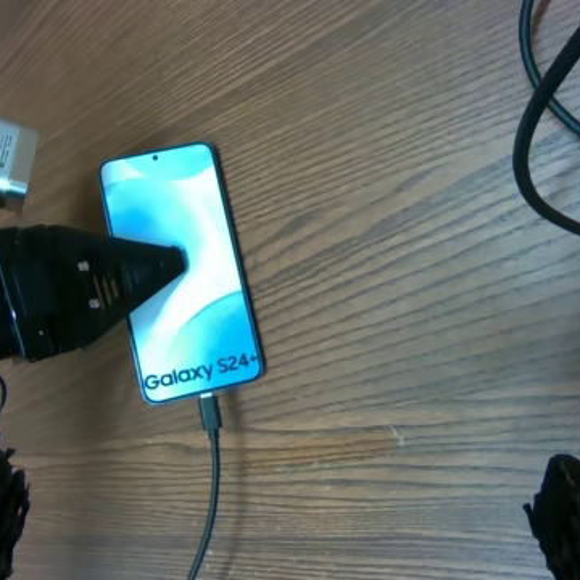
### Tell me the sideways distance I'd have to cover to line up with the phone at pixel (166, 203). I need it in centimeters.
8.1 cm left.

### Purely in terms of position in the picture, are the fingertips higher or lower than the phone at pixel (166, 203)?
Lower.

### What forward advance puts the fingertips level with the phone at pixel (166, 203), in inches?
~10.3 in.

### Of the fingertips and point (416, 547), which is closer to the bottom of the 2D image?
Point (416, 547).

